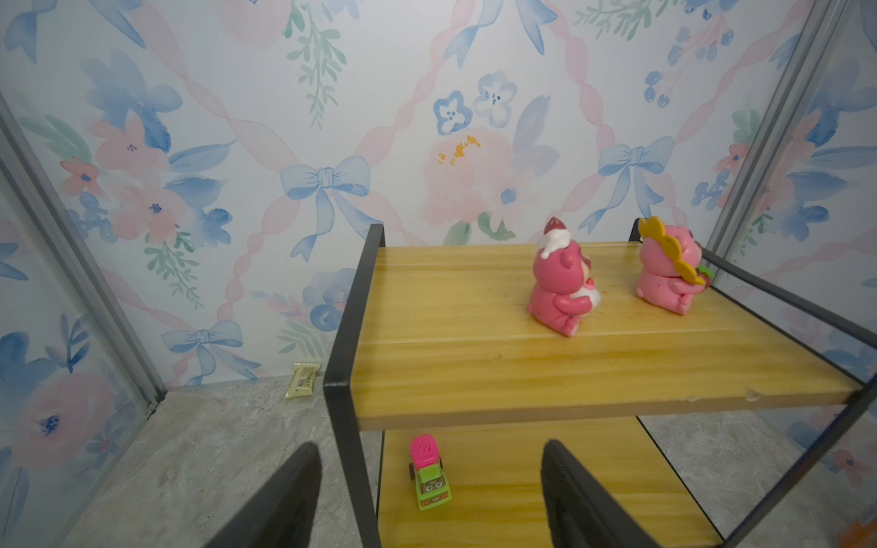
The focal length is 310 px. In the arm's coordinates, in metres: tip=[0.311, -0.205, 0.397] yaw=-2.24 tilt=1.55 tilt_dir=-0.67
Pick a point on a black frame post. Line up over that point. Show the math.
Black frame post: pixel (344, 379)
Spot straight below the gripper: (427, 530)
Error right in the picture: about -0.039 m
Error up in the picture: about 0.048 m
Picture right, in the arm's axes = (cos(yaw), sin(yaw)) = (cos(-2.24), sin(-2.24)) = (-0.620, -0.784)
Picture up, in the arm's axes = (-sin(yaw), cos(yaw)) = (0.784, -0.620)
Move = error right * picture right + error up * picture up = -0.039 * (-0.620, -0.784) + 0.048 * (0.784, -0.620) = (0.062, 0.001) m
New position = tip + move = (0.311, -0.205) + (0.062, 0.001) = (0.373, -0.204) m
Length of the move = sqrt(0.062^2 + 0.001^2) = 0.062 m
Lined up before moving (within 0.02 m)? 0.062 >= 0.02, so no
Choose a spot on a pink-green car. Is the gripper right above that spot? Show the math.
Pink-green car: pixel (430, 474)
Spot straight below the gripper: (427, 530)
Error right in the picture: about 0.003 m
Error up in the picture: about 0.106 m
Picture right, in the arm's axes = (cos(yaw), sin(yaw)) = (cos(-2.24), sin(-2.24)) = (-0.620, -0.784)
Picture up, in the arm's axes = (-sin(yaw), cos(yaw)) = (0.784, -0.620)
Move = error right * picture right + error up * picture up = 0.003 * (-0.620, -0.784) + 0.106 * (0.784, -0.620) = (0.081, -0.068) m
New position = tip + move = (0.311, -0.205) + (0.081, -0.068) = (0.392, -0.273) m
Length of the move = sqrt(0.081^2 + (-0.068)^2) = 0.106 m
Lined up (within 0.02 m)? 0.106 >= 0.02, so no
